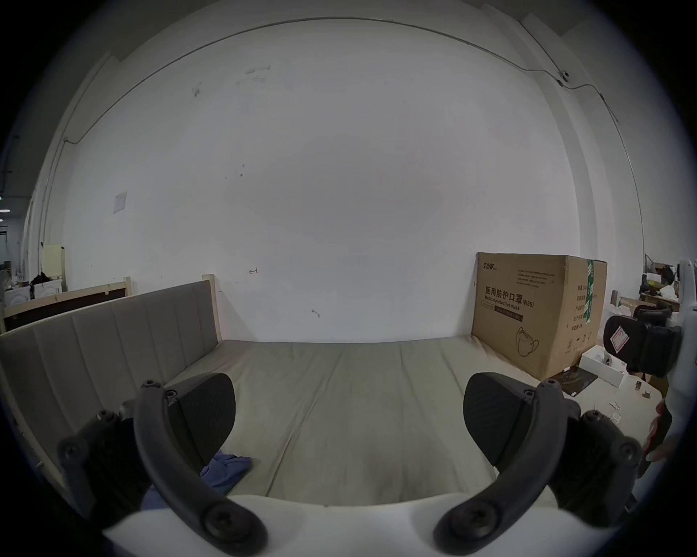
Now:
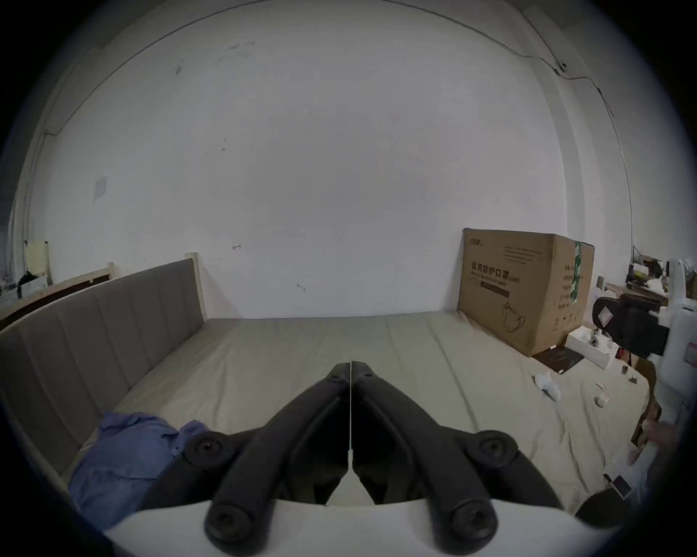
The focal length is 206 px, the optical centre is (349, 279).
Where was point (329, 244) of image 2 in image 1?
[343, 271]
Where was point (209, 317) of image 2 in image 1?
[223, 338]
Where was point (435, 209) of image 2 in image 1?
[448, 235]
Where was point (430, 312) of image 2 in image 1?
[444, 338]
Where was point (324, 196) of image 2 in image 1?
[339, 223]
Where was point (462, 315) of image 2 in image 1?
[475, 340]
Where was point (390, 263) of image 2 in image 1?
[404, 289]
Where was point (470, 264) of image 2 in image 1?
[484, 289]
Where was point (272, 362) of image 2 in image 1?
[285, 386]
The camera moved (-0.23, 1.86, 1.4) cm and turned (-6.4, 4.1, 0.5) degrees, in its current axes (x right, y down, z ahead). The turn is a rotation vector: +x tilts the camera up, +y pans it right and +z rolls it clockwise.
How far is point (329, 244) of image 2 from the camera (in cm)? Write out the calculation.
Match in image 1: (343, 271)
Lens distortion: small
With the camera's turn undone = (343, 271) rotated by (6.4, -4.1, -0.5) degrees = (328, 248)
Disparity in y = 248 - 244 = 4 px, too small to triangulate
Estimated depth: about 101.1 cm
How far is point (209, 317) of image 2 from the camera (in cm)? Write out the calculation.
Match in image 1: (223, 338)
Lens distortion: too large to triangulate
Estimated depth: about 102.2 cm
